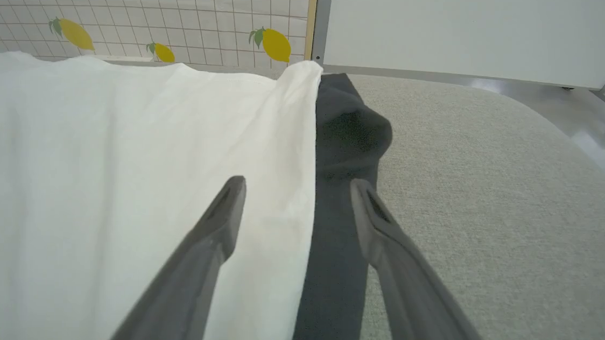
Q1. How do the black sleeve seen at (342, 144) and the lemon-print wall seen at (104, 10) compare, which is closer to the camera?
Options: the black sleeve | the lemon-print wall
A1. the black sleeve

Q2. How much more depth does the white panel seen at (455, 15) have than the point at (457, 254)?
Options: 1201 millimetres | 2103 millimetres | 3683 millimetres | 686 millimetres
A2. 686 millimetres

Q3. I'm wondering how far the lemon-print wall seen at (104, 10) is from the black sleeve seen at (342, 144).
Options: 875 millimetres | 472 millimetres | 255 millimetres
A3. 875 millimetres

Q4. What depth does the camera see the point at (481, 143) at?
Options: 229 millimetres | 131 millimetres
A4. 229 millimetres

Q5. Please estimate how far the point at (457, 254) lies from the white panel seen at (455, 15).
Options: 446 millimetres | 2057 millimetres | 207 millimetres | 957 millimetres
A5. 957 millimetres

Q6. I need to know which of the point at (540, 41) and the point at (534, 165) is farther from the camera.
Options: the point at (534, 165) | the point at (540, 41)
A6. the point at (540, 41)

